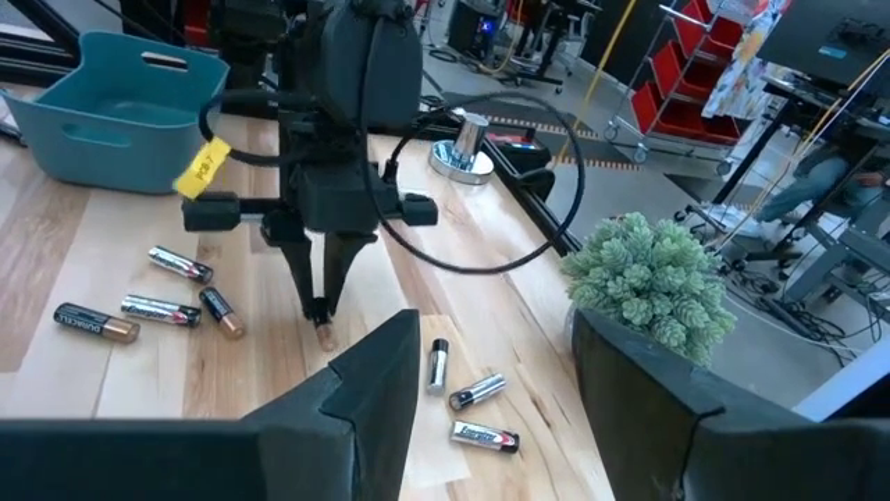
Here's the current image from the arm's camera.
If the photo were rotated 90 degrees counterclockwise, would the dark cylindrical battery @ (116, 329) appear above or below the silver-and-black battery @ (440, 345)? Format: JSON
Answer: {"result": "below"}
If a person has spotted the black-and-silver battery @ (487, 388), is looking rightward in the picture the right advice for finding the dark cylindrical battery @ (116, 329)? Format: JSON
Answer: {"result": "no"}
